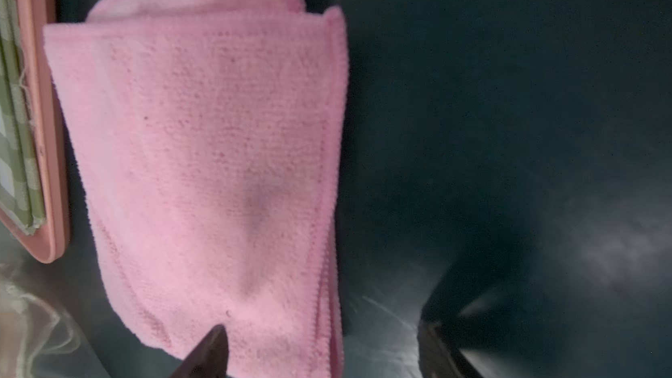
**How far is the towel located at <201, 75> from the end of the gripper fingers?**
Looks like 0.093 m.

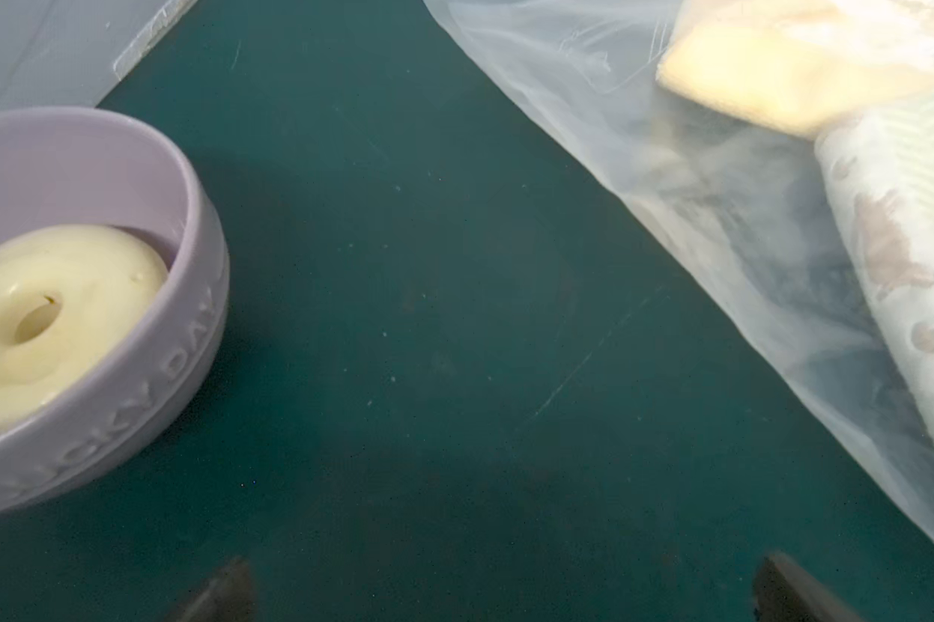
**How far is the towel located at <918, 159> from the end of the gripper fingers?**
Looks like 0.211 m.

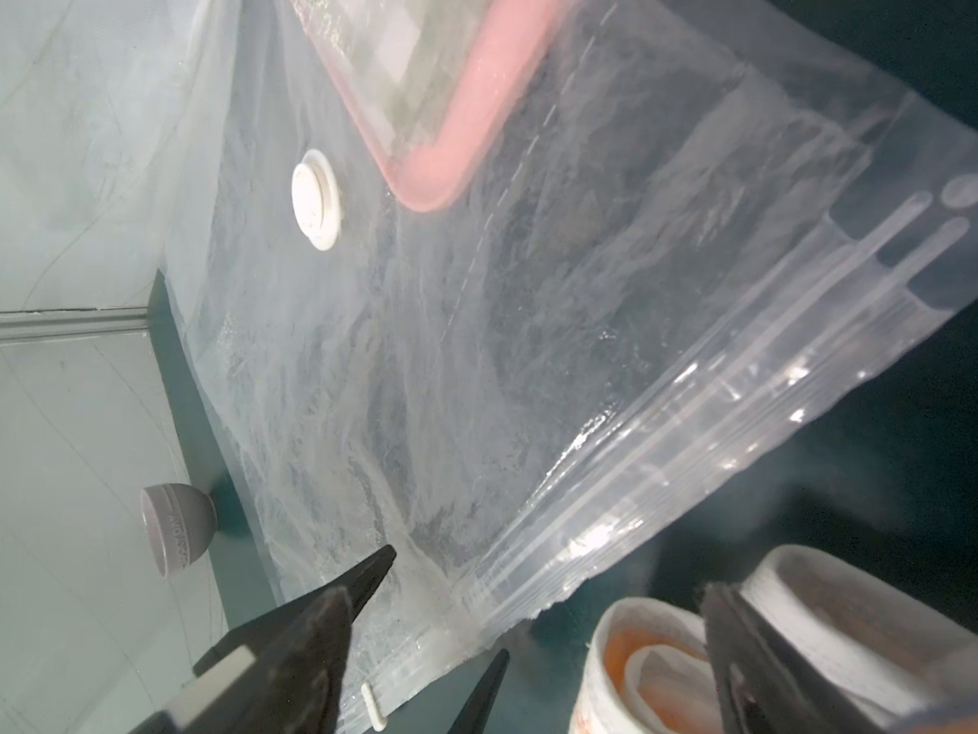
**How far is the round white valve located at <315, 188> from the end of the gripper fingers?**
Looks like 0.271 m.

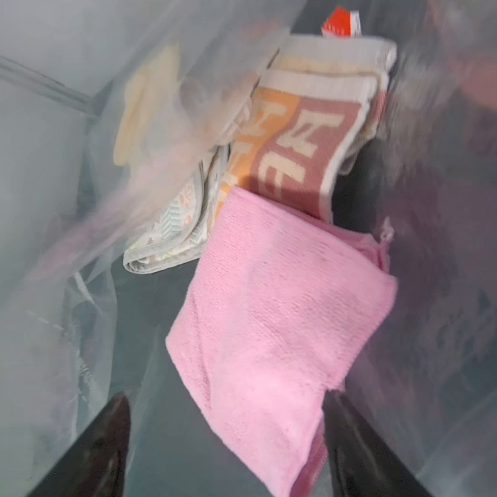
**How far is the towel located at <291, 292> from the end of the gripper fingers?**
Looks like 0.100 m.

